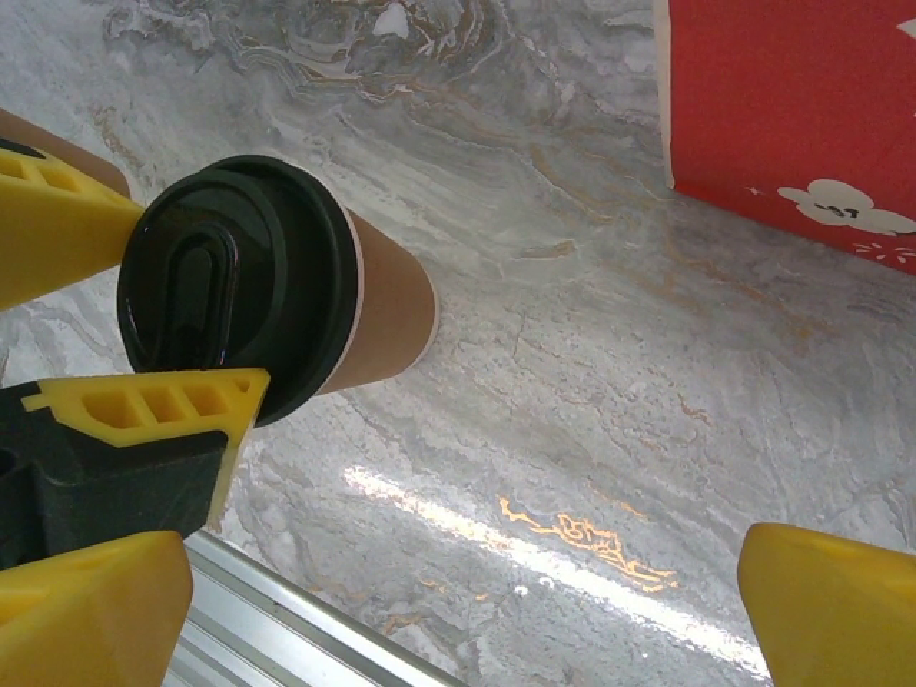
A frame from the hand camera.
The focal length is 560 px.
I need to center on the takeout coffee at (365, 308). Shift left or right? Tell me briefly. Left, that's it.
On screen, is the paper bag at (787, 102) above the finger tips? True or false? True.
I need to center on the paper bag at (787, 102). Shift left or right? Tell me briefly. Right, that's it.
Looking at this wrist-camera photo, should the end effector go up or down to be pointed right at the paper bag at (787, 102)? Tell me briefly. Shift up.
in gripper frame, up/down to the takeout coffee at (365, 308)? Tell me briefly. Shift 0.6 centimetres up to line up.
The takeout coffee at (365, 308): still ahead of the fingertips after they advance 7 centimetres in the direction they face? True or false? true
